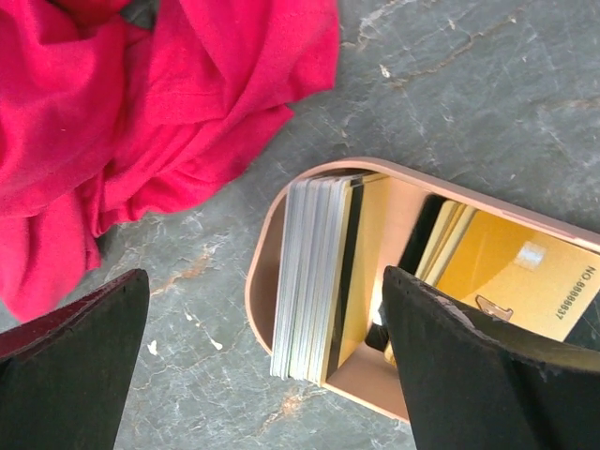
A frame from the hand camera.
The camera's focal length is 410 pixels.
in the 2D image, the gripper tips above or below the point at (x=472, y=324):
above
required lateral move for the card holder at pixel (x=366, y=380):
right
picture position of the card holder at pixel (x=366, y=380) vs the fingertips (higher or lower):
lower
